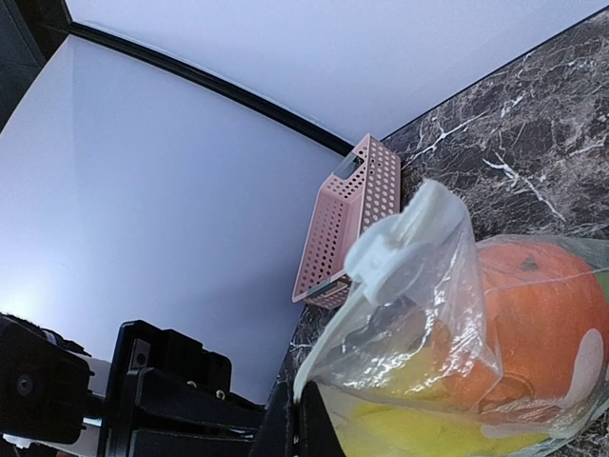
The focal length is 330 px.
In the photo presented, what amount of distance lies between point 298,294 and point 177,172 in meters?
0.418

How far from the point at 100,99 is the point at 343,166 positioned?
2.119 feet

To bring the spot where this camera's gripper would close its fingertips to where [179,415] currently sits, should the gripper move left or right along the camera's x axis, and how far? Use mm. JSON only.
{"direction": "left", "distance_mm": 48}

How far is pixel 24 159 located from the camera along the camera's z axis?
0.615m

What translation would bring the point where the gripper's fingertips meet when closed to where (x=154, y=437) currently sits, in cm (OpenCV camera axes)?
(-5.8, 3.2, 1.1)

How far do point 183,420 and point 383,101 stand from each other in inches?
27.05

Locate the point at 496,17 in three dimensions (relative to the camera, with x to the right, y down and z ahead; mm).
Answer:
(294, -310, 345)

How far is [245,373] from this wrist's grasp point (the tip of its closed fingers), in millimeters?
713

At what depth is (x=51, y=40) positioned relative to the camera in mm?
2154

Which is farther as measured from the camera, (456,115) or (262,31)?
(262,31)

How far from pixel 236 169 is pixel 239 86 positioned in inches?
9.06

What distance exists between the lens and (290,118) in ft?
2.752

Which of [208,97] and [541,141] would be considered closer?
[541,141]

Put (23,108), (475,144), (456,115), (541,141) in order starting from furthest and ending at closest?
(23,108) > (456,115) > (475,144) > (541,141)

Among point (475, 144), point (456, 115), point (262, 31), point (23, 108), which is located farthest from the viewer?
point (23, 108)

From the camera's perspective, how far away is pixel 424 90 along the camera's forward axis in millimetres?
566

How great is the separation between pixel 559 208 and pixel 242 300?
0.667 m

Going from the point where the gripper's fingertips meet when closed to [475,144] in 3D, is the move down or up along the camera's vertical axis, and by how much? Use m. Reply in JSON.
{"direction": "up", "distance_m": 0.174}

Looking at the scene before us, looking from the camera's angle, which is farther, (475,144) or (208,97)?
(208,97)

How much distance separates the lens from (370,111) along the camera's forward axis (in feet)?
2.303

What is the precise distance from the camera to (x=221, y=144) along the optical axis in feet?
2.610

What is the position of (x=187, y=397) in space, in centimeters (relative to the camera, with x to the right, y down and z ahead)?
(-4.4, 6.9, 11.7)

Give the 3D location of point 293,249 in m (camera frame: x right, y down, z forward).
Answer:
(-0.006, 0.051, 0.815)

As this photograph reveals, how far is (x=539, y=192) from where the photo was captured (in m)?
0.276

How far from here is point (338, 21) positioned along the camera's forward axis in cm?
49.3

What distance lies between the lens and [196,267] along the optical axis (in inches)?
28.86

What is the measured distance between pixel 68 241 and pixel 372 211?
67.1 centimetres
